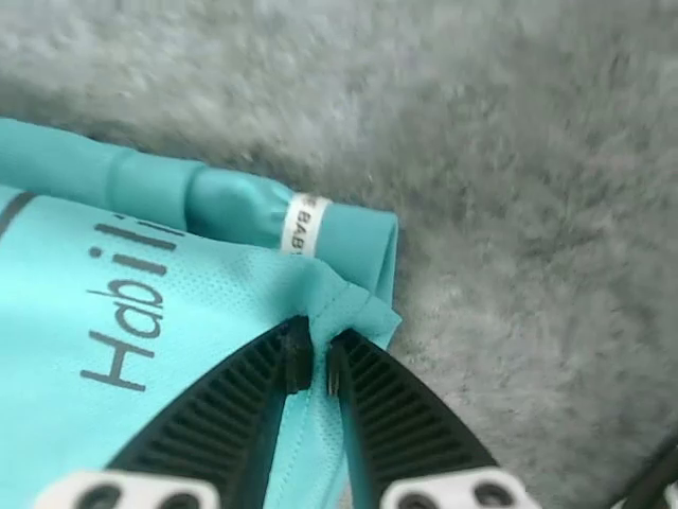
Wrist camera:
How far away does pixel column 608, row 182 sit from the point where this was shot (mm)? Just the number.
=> 142
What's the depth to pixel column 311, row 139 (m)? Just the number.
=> 0.139
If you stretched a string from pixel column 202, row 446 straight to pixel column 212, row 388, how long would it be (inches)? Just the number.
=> 0.6
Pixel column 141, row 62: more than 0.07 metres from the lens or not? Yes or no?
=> Yes
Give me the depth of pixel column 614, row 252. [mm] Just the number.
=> 148
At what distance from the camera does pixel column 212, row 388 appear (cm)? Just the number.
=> 10.0
